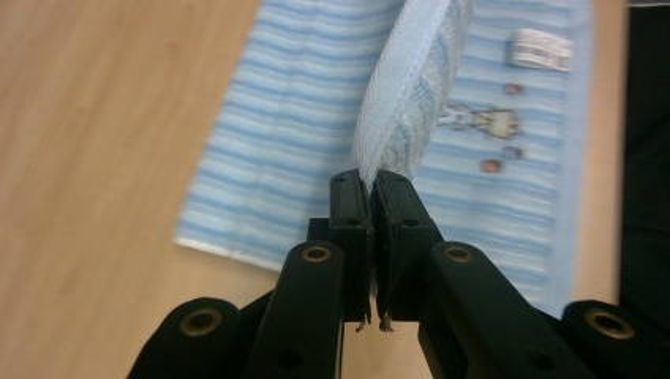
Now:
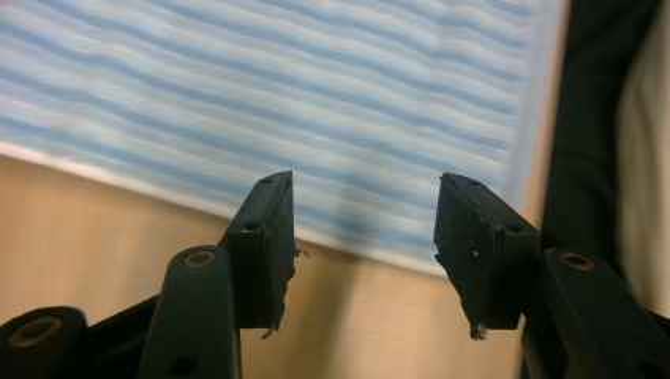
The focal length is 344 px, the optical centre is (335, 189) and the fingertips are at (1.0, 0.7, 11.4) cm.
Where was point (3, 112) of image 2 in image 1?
[204, 224]
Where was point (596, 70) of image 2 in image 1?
[664, 153]
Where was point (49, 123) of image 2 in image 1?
[228, 229]
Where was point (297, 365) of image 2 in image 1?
out of view
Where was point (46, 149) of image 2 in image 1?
[227, 246]
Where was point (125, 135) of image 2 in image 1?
[270, 233]
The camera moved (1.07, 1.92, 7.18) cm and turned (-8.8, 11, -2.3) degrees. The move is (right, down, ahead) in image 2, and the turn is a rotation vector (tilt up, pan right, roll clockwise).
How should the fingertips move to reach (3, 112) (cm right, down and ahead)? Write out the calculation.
Match in image 1: (204, 224)
Lens distortion: small
Without the rotation = (204, 224) rotated by (8.8, -11, 2.3) degrees = (121, 165)
Shift in x = 121 - 3 = 118 px
Pixels from centre = 121 - 335 = -214 px
Depth = (focal length * move right - pixels from centre * move ahead) / shift = (344 * 1.07 - (-214) * 7.18) / 118 = (368.08 - (-1536.52)) / 118 = 1904.6 / 118 = 16.1 cm
Right of the camera = (x - centre x) * depth / focal length = (3 - 335) * 16.1 / 344 = -15.5 cm
Down from the camera = (y - centre y) * depth / focal length = (112 - 189) * 16.1 / 344 = -3.6 cm
Offset = (right, down, depth) - fingertips = (-15.5, -3.6, 16.1) - (1.0, 0.7, 11.4) = (-16.5, -4.3, 4.7) cm
Is that point where the fingertips would close? no
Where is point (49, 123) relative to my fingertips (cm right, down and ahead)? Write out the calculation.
Match in image 1: (228, 229)
Lens distortion: small
Without the rotation = (228, 229) rotated by (8.8, -11, 2.3) degrees = (150, 171)
Shift in x = 150 - 49 = 101 px
Pixels from centre = 150 - 335 = -185 px
Depth = (focal length * move right - pixels from centre * move ahead) / shift = (344 * 1.07 - (-185) * 7.18) / 101 = (368.08 - (-1328.3)) / 101 = 1696.38 / 101 = 16.8 cm
Right of the camera: about -14.1 cm
Down from the camera: about -3.3 cm
Offset = (right, down, depth) - fingertips = (-14.1, -3.3, 16.8) - (1.0, 0.7, 11.4) = (-15.1, -4.0, 5.4) cm
Is that point where the fingertips would close? no
